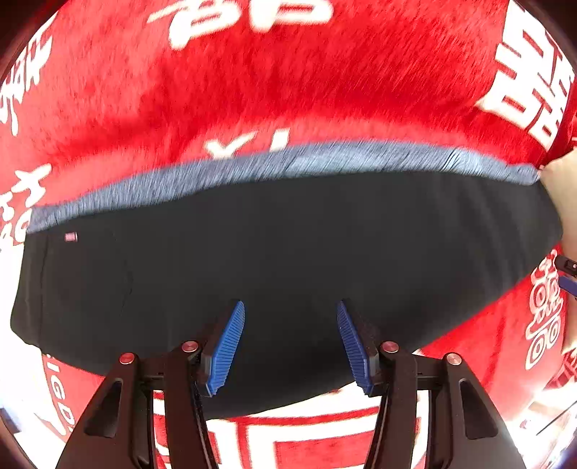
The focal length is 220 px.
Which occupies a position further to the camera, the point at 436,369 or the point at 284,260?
the point at 284,260

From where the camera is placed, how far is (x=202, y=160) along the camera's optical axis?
177 mm

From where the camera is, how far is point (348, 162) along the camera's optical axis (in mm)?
180

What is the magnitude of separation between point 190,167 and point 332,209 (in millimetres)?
129

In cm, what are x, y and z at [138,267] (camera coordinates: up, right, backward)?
(-1.9, -12.7, -15.4)

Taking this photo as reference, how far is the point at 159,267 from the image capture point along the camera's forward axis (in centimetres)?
15.6

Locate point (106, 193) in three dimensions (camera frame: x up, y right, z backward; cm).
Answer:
(5.3, -18.9, -16.7)

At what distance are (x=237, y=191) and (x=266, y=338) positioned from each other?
115mm

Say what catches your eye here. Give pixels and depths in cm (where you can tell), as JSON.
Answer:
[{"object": "small pink tag", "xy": [71, 237]}, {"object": "blue-grey waistband", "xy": [252, 170], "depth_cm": 17.5}, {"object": "black pants", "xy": [273, 253], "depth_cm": 15.9}, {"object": "red blanket", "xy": [252, 90]}]

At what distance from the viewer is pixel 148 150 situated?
0.173 metres

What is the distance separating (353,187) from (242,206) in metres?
0.091

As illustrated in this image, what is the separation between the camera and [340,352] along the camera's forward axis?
0.460 feet

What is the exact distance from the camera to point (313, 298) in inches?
5.94

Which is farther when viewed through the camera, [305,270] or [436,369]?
[305,270]

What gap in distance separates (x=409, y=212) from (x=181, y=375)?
0.630ft

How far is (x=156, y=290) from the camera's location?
0.151m

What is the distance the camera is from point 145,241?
0.162m
